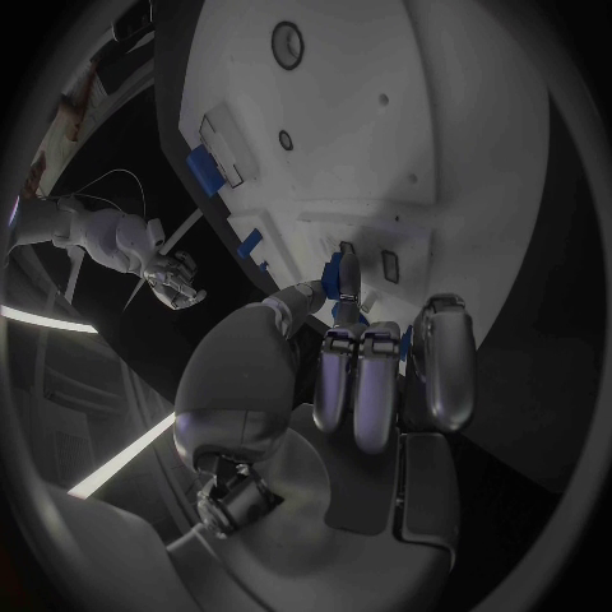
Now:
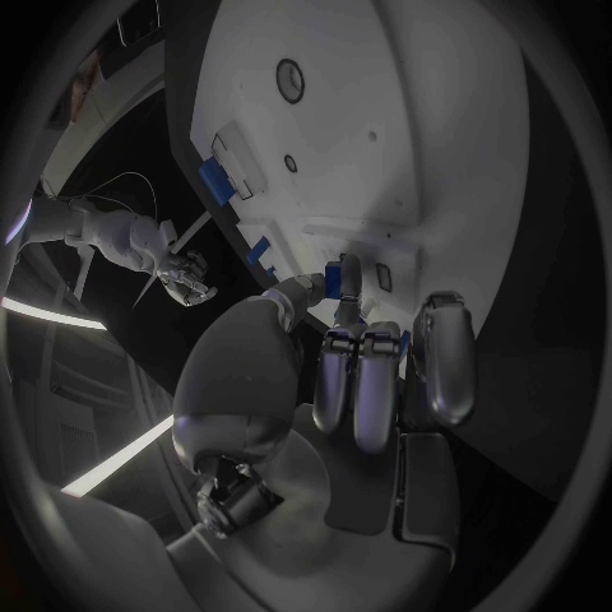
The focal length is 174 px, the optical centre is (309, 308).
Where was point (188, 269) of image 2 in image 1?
[175, 271]
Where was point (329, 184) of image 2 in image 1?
[330, 160]
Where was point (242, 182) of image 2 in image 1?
[232, 168]
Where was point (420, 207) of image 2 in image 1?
[436, 184]
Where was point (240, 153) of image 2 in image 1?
[230, 136]
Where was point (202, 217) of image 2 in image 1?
[192, 215]
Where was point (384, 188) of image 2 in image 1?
[395, 161]
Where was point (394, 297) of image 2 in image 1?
[401, 288]
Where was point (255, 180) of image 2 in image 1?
[246, 164]
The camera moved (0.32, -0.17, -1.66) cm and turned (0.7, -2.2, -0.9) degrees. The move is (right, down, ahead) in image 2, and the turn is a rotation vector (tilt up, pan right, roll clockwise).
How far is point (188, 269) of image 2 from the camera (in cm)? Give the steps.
Match in image 1: (175, 271)
Lens distortion: too large to triangulate
Estimated depth ≈ 37.3 cm
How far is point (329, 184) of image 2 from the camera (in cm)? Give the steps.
Match in image 1: (330, 160)
Lens distortion: too large to triangulate
Estimated depth ≈ 10.4 cm
